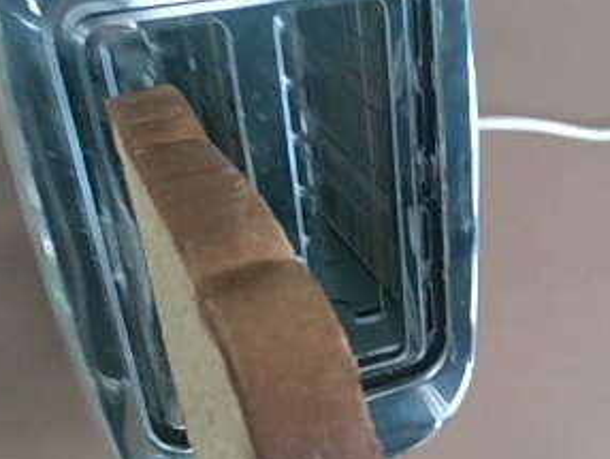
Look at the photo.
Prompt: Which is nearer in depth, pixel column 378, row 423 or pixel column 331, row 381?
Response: pixel column 331, row 381

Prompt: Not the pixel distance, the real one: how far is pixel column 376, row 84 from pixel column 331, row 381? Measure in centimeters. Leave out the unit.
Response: 18.7

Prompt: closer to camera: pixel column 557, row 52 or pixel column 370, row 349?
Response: pixel column 370, row 349

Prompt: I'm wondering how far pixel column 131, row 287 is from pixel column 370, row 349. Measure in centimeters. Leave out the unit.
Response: 10.3

